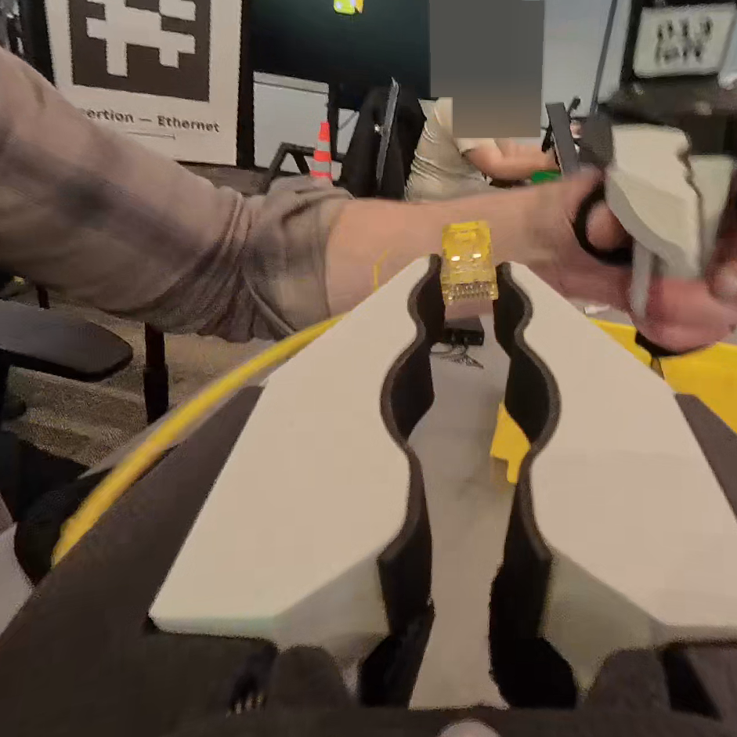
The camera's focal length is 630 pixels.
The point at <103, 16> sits 30.0 inches from the camera.
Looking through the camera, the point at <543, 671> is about 15.1 inches away.
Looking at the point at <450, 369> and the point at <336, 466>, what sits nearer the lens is the point at <336, 466>.
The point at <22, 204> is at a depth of 15.3 inches.
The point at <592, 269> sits 11.8 inches from the camera.
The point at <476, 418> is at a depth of 26.1 inches.
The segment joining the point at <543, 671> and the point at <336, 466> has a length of 14.3 inches.
